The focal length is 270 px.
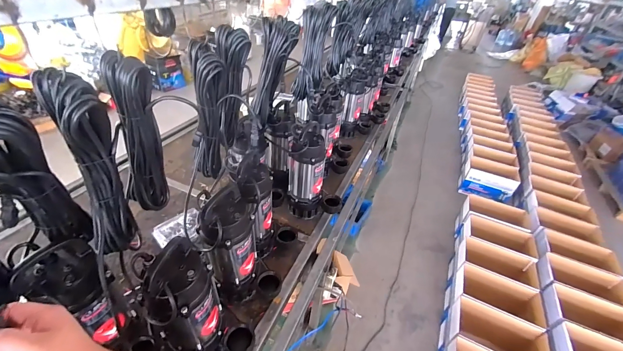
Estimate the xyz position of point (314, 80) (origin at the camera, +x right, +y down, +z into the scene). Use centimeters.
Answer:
(1.6, -45.4, 131.0)

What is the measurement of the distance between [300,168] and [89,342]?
73.9cm

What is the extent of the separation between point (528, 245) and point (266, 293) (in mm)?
1953

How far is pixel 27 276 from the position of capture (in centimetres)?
48.3

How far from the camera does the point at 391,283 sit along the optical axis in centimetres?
182.0

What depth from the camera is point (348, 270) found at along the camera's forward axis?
150.9cm

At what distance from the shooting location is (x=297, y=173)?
1.01m

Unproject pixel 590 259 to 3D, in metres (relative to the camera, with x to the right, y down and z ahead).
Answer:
(1.966, 0.593, 1.932)

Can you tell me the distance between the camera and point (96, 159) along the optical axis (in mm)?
466

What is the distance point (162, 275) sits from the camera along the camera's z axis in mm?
505

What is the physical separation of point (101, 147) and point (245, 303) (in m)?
0.57

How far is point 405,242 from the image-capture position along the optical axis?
2062 mm

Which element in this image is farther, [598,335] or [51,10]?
[598,335]

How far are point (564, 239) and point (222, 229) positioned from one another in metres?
2.68

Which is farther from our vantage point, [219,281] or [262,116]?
[262,116]

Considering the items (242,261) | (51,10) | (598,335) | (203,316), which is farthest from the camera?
(598,335)

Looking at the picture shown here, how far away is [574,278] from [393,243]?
126.5cm

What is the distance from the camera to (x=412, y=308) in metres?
1.70

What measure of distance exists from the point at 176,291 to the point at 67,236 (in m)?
0.24

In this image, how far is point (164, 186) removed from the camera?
2.160ft

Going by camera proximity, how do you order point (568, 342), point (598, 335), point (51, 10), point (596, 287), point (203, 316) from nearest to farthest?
1. point (51, 10)
2. point (203, 316)
3. point (568, 342)
4. point (598, 335)
5. point (596, 287)

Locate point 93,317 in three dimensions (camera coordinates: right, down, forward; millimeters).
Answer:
(-437, 283, 548)

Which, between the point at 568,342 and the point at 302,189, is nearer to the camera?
the point at 302,189
